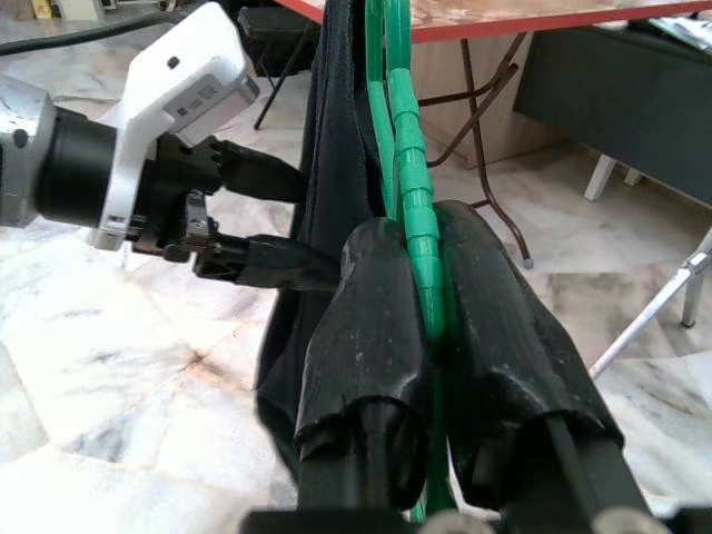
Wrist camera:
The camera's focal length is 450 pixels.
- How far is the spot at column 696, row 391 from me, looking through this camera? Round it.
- The depth is 98 cm.
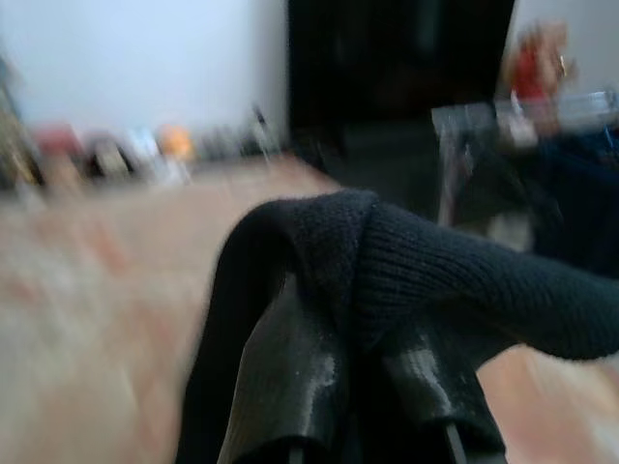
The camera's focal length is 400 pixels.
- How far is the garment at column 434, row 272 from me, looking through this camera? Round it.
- The depth is 6 cm.
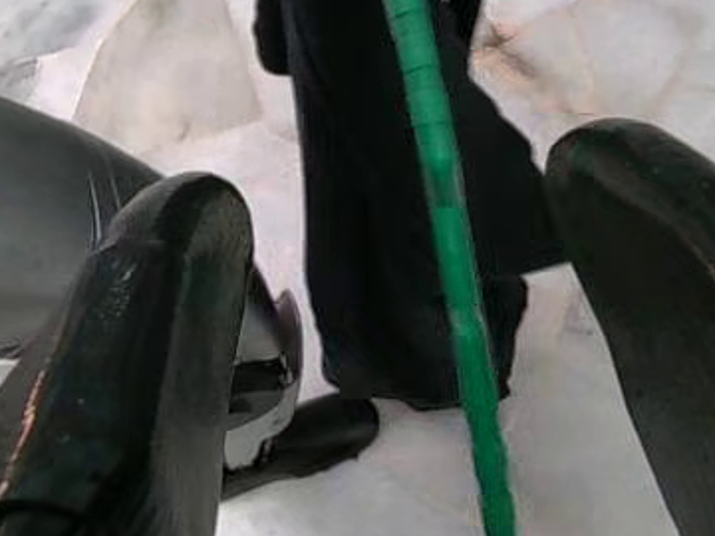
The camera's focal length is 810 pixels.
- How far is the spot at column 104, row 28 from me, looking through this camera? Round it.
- The depth is 111 cm.
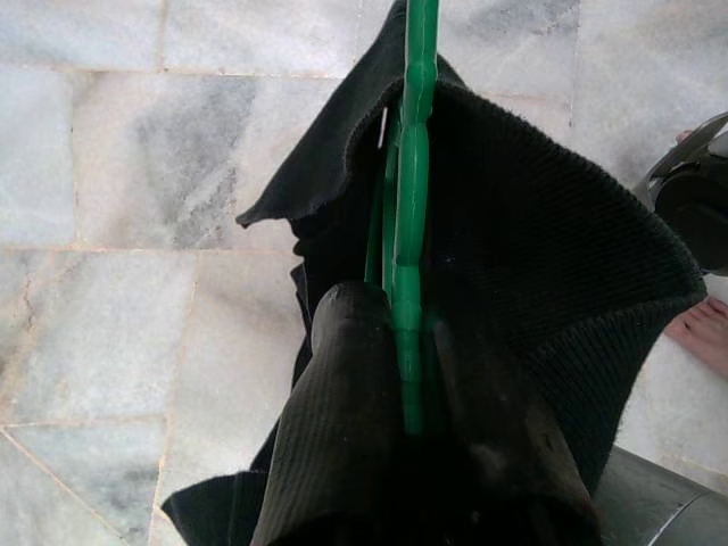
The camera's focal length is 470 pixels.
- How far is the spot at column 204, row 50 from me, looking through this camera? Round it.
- The depth is 64 cm.
